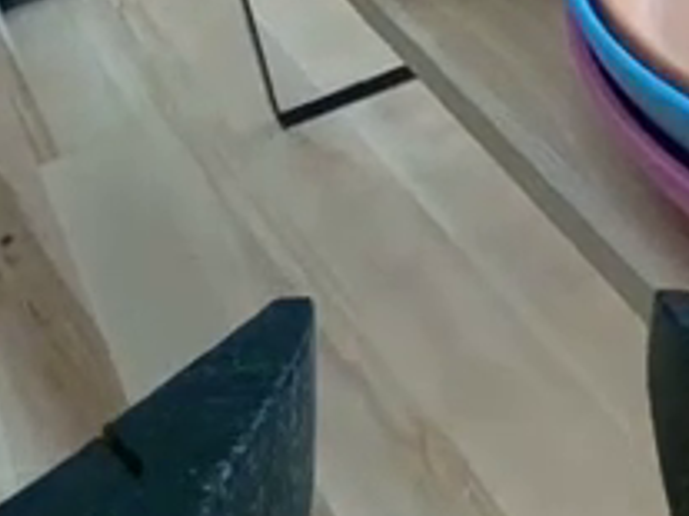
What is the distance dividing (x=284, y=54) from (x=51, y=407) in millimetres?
225

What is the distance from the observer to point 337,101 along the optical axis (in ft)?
1.64

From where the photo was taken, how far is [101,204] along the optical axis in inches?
18.86

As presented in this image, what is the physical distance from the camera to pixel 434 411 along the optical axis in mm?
363

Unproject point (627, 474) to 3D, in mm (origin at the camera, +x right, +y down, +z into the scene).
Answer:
(86, 65, 331)

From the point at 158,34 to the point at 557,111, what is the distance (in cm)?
39.4

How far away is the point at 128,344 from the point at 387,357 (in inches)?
3.95

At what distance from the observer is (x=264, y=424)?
0.08 m

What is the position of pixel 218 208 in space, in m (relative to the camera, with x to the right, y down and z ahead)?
(-0.053, -0.022, 0.461)

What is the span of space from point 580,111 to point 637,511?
14.9 cm

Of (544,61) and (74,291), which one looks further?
(74,291)

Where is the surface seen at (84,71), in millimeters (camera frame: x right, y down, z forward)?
(-136, -98, 567)

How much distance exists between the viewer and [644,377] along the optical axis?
1.165 feet

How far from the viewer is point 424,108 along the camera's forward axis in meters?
0.48

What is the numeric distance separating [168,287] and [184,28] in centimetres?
20.2

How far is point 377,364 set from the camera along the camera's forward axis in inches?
15.05

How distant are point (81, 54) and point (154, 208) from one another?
15.2 centimetres

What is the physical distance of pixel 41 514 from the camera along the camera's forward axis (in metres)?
0.07

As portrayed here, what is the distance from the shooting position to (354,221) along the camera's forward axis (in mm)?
439
